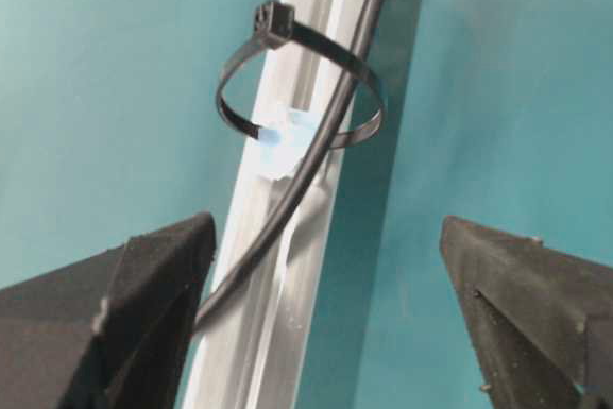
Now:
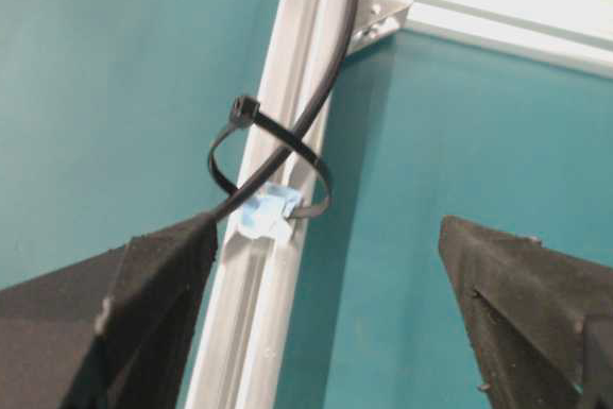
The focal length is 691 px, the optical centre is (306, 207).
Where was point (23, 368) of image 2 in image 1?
on the gripper
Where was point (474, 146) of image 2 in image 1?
[546, 65]
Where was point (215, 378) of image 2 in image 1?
[225, 354]
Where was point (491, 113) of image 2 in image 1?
[568, 24]
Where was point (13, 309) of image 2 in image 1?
on the gripper
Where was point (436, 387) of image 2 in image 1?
hidden
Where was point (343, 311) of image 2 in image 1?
[383, 268]
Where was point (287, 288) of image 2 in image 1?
[315, 243]
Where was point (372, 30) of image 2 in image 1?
out of view
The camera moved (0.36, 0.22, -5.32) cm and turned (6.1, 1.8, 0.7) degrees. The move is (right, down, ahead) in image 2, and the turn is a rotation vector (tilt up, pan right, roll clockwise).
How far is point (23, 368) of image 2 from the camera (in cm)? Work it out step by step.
Same point in image 1: it moves with the camera, so can't triangulate
Depth by eye ≈ 7.8 cm
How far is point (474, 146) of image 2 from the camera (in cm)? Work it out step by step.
Same point in image 1: (546, 65)
Lens distortion: small
With the camera's turn undone = (546, 65) rotated by (-6.1, -1.8, -0.7) degrees = (517, 139)
Disparity in x = 517 − 474 = 43 px
Pixels from centre = 517 − 306 = 211 px
Depth = (focal length × move right − pixels from centre × move ahead) / disparity = (691 × 0.36 − 211 × (-5.32)) / 43 = (248.76 − (-1122.52)) / 43 = 1371.28 / 43 = 31.9 cm
